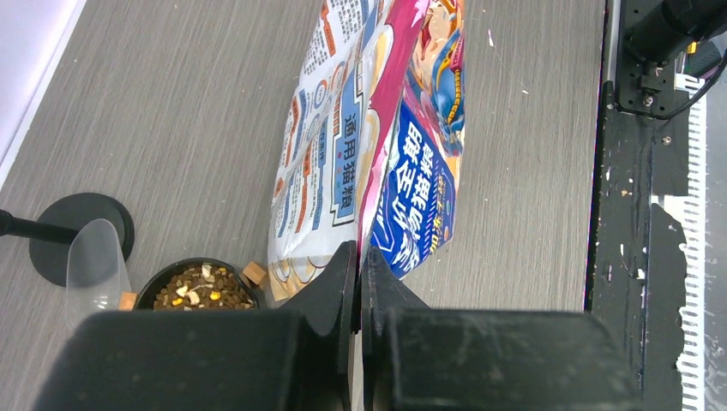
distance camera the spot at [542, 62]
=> Roughly 0.495 meters
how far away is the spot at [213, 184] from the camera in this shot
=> Roughly 0.449 meters
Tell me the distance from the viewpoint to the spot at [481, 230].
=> Roughly 0.441 meters
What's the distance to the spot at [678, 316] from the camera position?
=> Roughly 0.418 meters
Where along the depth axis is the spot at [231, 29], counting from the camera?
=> Roughly 0.499 meters
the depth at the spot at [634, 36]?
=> Roughly 0.477 meters
